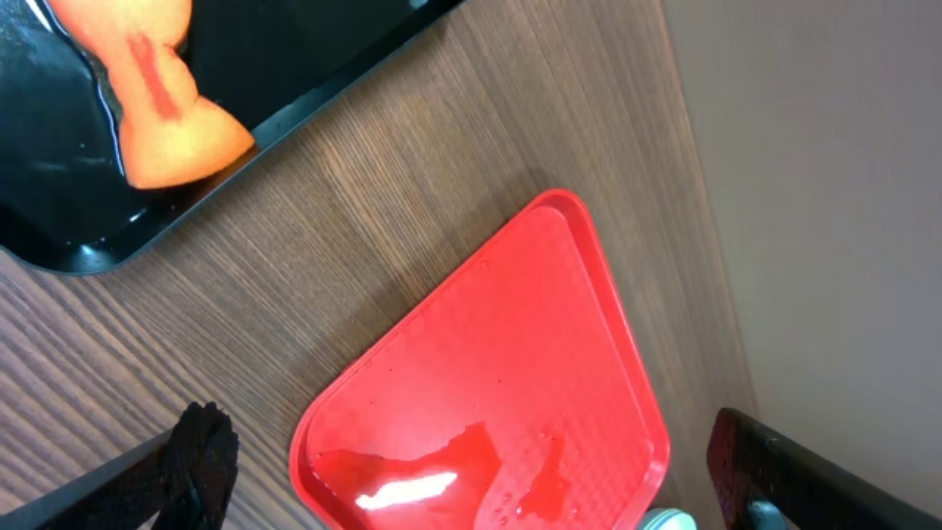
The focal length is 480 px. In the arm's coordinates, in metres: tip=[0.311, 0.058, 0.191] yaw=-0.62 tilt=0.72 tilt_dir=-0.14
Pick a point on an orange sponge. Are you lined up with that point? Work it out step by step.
Orange sponge: at (184, 139)
Spot straight below the gripper: (233, 282)
Offset right in the image ≈ -0.023 m
Offset up in the image ≈ 0.071 m
Image right, in the arm's axes = (cos(yaw), sin(yaw)) = (cos(-0.62), sin(-0.62)) = (0.814, -0.581)
Image up, in the arm's axes = (-sin(yaw), cos(yaw)) = (0.581, 0.814)
Move = offset right × image right + offset up × image up = -0.023 × (0.814, -0.581) + 0.071 × (0.581, 0.814) = (0.023, 0.071) m
Goal = tip + move = (0.311, 0.058) + (0.023, 0.071) = (0.334, 0.129) m
Length of the move = √(0.023² + 0.071²) = 0.075 m
Lined up (within 0.02 m)? 0.075 ≥ 0.02, so no
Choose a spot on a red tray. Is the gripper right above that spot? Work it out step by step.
Red tray: at (486, 427)
Spot straight below the gripper: (233, 282)
Offset right in the image ≈ 0.178 m
Offset up in the image ≈ -0.138 m
Image right, in the arm's axes = (cos(yaw), sin(yaw)) = (cos(-0.62), sin(-0.62)) = (0.814, -0.581)
Image up, in the arm's axes = (-sin(yaw), cos(yaw)) = (0.581, 0.814)
Move = offset right × image right + offset up × image up = 0.178 × (0.814, -0.581) + (-0.138) × (0.581, 0.814) = (0.065, -0.216) m
Goal = tip + move = (0.311, 0.058) + (0.065, -0.216) = (0.376, -0.158) m
Length of the move = √(0.065² + (-0.216)²) = 0.226 m
Lined up (within 0.02 m)? 0.226 ≥ 0.02, so no
